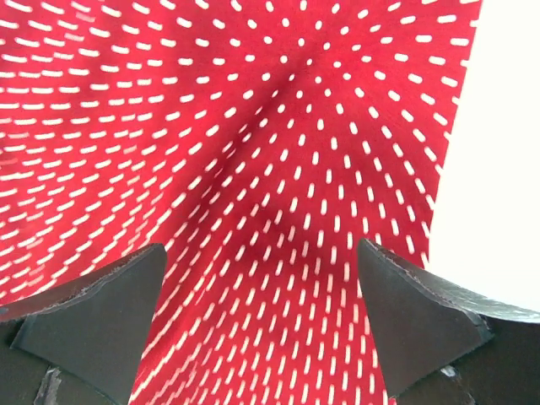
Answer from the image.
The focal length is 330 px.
distance, fingertips to the dotted cloth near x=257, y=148	7.5 cm
